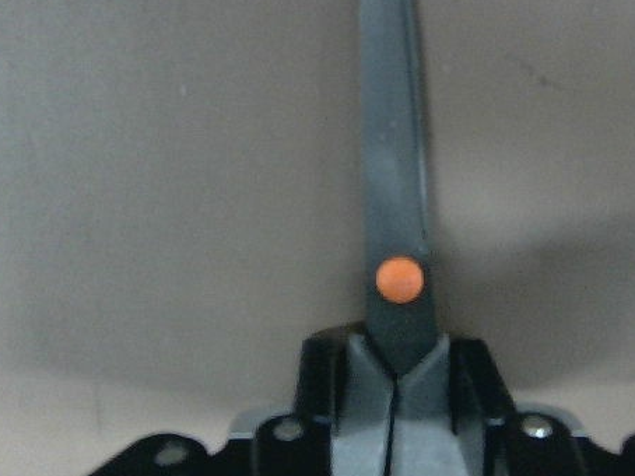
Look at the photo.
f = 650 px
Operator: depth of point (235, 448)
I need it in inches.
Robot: I'd estimate 4.3 in.
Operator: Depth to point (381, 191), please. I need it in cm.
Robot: Maybe 14.1 cm.
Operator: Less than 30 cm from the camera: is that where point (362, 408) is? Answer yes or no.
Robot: Yes.
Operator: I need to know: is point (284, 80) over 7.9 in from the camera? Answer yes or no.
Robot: No.
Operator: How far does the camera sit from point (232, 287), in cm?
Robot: About 15.2 cm from the camera.
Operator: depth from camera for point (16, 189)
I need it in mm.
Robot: 148 mm.
